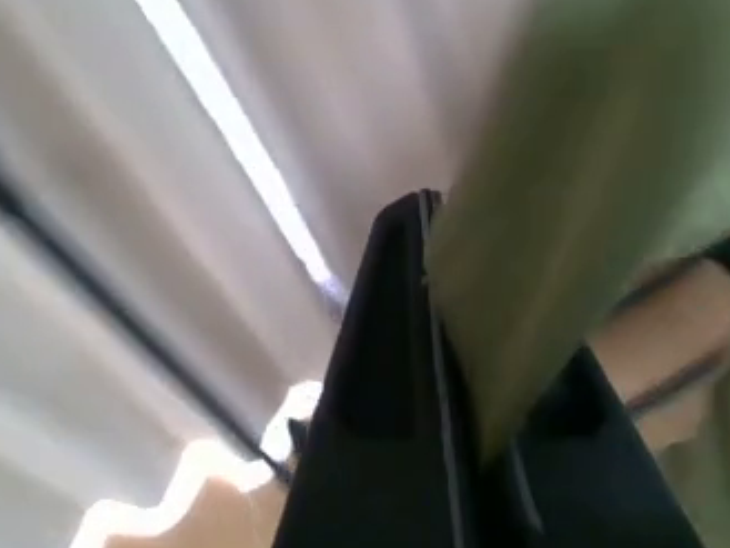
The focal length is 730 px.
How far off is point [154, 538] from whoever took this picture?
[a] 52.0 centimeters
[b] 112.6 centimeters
b
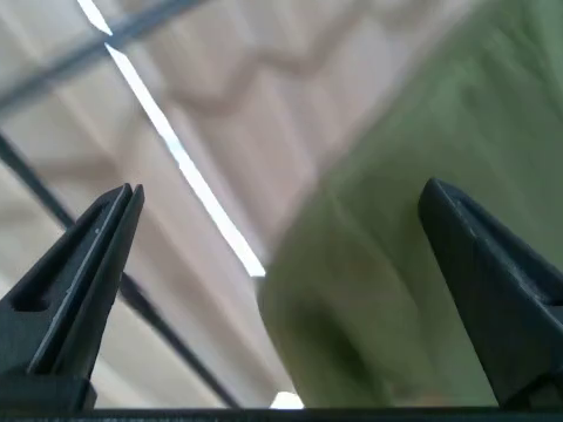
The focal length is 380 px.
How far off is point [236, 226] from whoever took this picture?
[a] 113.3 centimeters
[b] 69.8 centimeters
b
